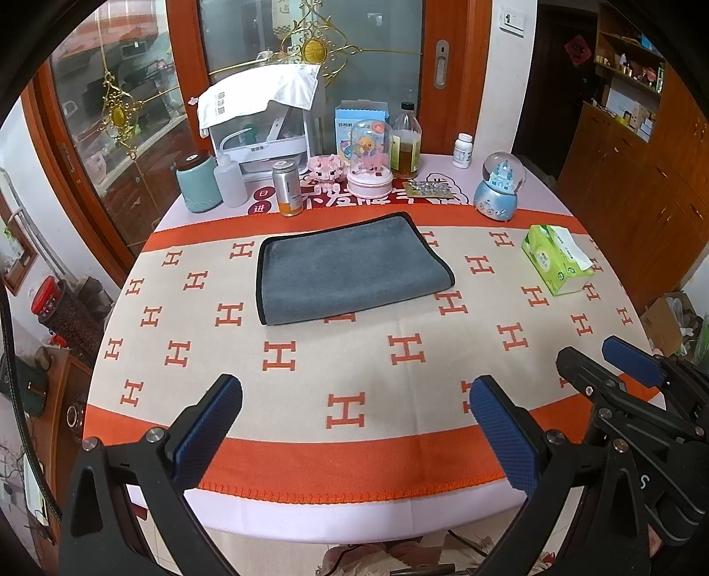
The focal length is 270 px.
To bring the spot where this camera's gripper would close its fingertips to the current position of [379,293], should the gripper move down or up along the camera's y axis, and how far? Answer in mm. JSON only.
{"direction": "up", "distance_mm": 45}

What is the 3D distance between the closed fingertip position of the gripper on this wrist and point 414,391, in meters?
0.230

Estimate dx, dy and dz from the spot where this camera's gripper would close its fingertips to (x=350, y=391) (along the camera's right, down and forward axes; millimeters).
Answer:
(-3, 81, 202)

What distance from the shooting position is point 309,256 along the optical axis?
46.0 cm

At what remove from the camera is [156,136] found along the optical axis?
123.2cm

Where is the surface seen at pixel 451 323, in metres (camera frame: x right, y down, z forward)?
(0.148, 0.035, 0.389)

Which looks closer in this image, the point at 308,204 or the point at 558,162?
the point at 308,204

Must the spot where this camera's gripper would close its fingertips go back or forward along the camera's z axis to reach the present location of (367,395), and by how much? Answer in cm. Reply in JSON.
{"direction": "forward", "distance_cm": 20.0}

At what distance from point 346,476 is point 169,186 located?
183.5 cm

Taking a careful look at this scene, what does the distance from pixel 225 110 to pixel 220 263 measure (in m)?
0.368

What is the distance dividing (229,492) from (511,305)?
500 millimetres

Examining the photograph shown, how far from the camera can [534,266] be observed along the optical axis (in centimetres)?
45.6

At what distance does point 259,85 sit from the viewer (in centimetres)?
44.2

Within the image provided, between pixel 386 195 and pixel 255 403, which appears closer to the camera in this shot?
pixel 255 403

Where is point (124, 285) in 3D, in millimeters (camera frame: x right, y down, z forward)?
(-510, -34, 452)

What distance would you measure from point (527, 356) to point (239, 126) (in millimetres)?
777

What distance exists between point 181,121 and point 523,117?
357.2cm

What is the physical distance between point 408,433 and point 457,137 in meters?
0.831

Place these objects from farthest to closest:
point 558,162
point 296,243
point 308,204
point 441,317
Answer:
point 558,162 > point 308,204 > point 296,243 > point 441,317

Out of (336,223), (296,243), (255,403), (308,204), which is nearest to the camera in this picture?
(255,403)

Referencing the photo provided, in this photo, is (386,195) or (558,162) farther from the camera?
(558,162)

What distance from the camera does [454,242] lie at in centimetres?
49.4

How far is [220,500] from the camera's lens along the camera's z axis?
240mm

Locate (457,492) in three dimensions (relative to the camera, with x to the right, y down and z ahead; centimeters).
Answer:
(12.5, 22.8, 24.8)

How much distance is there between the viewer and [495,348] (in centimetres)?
36.0

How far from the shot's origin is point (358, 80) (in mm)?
595

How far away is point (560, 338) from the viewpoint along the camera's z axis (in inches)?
14.24
